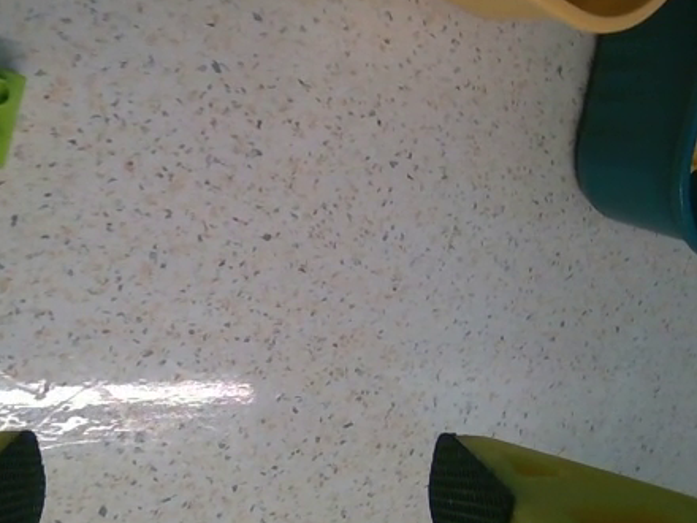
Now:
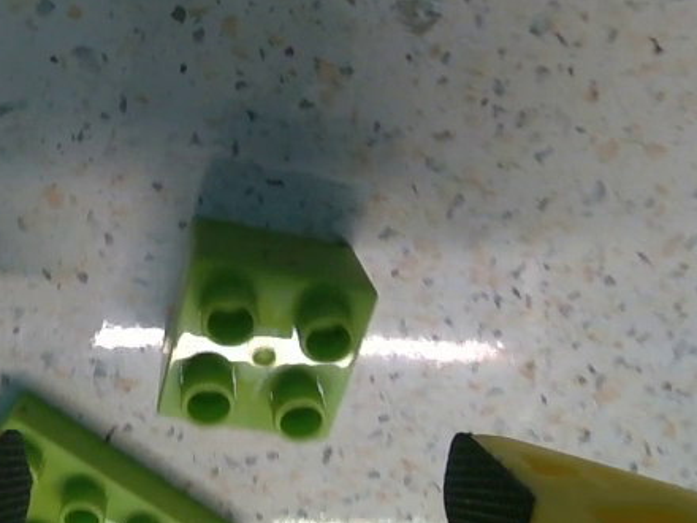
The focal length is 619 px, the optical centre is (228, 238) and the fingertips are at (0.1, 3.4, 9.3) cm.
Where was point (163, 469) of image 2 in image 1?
out of view
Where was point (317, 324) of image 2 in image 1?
out of view
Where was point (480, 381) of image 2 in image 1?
[103, 172]
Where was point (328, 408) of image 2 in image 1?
[0, 143]
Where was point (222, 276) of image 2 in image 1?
out of view
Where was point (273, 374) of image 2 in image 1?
out of view
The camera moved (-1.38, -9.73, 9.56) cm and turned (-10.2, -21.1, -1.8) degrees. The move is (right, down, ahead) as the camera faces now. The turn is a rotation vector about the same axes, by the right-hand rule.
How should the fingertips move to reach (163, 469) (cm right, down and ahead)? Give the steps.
Same point in image 1: out of view, so can't triangulate
Depth ≈ 13.7 cm
Right of the camera = (x - centre x) × depth / focal length = (163 - 228) × 13.7 / 619 = -1.4 cm
Down from the camera = (y - centre y) × depth / focal length = (469 - 238) × 13.7 / 619 = 5.1 cm
Offset = (right, down, depth) - fingertips = (-1.4, 5.1, 13.7) - (0.1, 3.4, 9.3) = (-1.5, 1.7, 4.4) cm
Between the fingers? no
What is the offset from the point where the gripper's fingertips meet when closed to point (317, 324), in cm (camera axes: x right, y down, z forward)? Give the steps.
Same point in image 1: out of view, so can't triangulate
Depth ≈ 9.8 cm
Right of the camera = (x - centre x) × depth / focal length = (317 - 228) × 9.8 / 619 = 1.4 cm
Down from the camera = (y - centre y) × depth / focal length = (324 - 238) × 9.8 / 619 = 1.4 cm
Offset = (right, down, depth) - fingertips = (1.4, 1.4, 9.8) - (0.1, 3.4, 9.3) = (1.3, -2.0, 0.5) cm
Between the fingers? maybe
